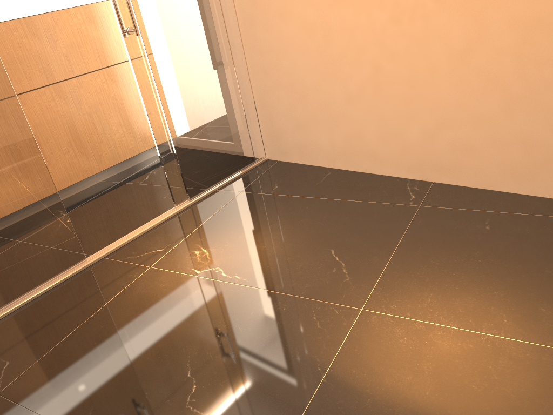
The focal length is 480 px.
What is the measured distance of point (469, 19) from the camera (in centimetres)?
257

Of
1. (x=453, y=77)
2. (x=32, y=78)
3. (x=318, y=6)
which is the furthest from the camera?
(x=32, y=78)

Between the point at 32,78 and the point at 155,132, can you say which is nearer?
the point at 155,132

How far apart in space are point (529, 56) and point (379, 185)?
1178 mm

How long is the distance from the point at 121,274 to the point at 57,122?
1.80m

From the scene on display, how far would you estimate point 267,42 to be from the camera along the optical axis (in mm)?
3535

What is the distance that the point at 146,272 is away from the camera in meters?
2.81

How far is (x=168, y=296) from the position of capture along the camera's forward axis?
2.55m

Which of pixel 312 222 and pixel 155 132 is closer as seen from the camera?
pixel 312 222

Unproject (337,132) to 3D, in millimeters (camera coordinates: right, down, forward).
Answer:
(447, -545, 3491)

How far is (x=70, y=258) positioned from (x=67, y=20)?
209 cm

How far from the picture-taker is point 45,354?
2.31 meters

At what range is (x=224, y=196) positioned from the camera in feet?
11.7

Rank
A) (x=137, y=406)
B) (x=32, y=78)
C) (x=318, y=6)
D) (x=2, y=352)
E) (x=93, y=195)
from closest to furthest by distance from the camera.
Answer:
(x=137, y=406) < (x=2, y=352) < (x=318, y=6) < (x=32, y=78) < (x=93, y=195)

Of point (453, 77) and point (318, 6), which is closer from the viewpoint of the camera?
point (453, 77)

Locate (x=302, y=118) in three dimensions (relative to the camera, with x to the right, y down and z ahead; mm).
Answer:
(195, -681, 3647)

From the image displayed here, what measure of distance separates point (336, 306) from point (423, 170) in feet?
4.49

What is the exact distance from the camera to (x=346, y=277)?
2412 mm

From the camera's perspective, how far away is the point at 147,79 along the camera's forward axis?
10.3ft

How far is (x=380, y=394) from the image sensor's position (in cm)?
175

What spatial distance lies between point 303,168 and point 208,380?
214 centimetres

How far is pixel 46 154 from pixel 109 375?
8.07ft

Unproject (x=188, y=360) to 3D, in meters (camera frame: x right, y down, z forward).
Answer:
(-0.39, 0.67, 2.09)
